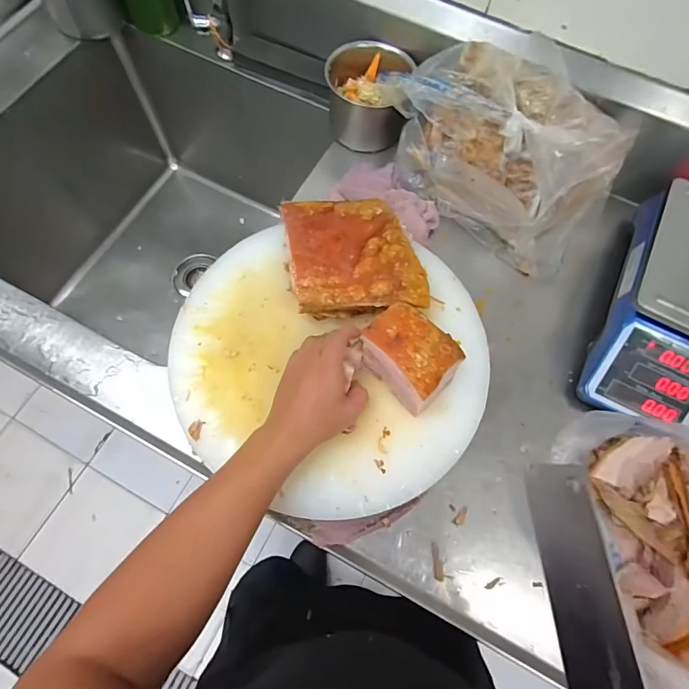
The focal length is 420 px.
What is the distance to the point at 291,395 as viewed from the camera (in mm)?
397

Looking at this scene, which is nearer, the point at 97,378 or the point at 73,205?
the point at 97,378

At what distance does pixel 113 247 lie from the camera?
1013 millimetres

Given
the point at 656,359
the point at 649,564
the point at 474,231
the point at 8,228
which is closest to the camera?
the point at 649,564

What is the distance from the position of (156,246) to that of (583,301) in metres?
0.95

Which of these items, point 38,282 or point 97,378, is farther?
point 38,282

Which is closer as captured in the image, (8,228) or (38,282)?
(8,228)

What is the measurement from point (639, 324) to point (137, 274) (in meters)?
1.01

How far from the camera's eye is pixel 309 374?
0.40 m

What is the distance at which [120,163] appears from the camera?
3.564 ft

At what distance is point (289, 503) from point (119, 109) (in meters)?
1.07

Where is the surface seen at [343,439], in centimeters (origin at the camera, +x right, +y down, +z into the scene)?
(-0.1, 9.9, 43.6)

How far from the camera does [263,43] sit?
751 mm

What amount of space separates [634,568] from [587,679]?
179 mm

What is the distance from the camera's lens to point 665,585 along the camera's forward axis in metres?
0.42

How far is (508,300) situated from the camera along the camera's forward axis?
60.1 centimetres

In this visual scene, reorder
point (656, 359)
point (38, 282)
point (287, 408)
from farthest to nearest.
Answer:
1. point (38, 282)
2. point (656, 359)
3. point (287, 408)

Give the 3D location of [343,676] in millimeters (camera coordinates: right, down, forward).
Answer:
(-1, 233, 293)

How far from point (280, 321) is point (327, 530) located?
0.24 metres

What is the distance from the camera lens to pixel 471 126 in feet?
1.88

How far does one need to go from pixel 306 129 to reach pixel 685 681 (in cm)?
124.3

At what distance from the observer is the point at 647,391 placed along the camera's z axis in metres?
0.51

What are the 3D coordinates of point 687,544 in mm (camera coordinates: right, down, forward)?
(341, 198, 414)
